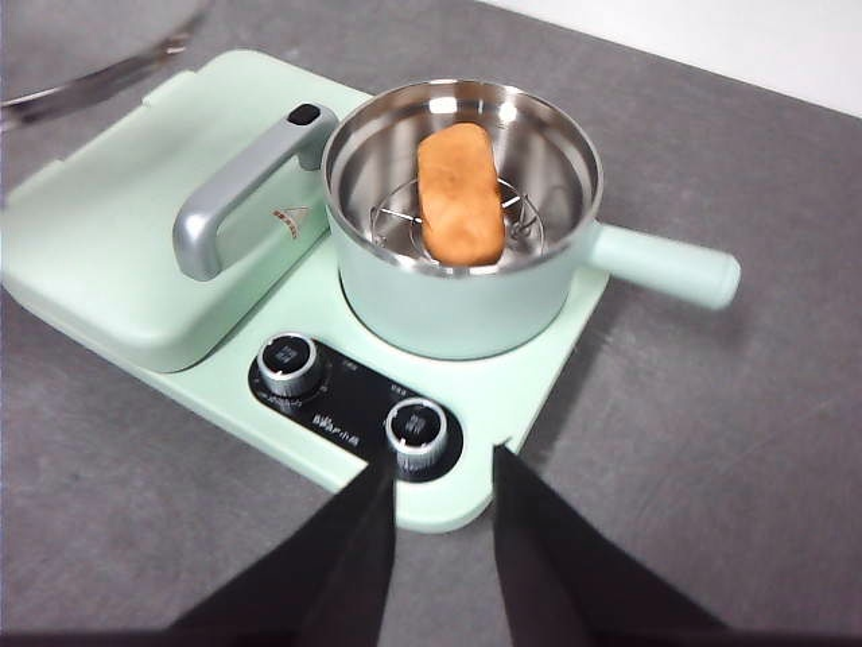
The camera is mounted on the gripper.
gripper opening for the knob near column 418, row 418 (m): 0.031
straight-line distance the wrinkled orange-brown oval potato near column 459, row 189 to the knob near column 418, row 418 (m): 0.129
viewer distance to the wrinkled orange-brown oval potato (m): 0.339
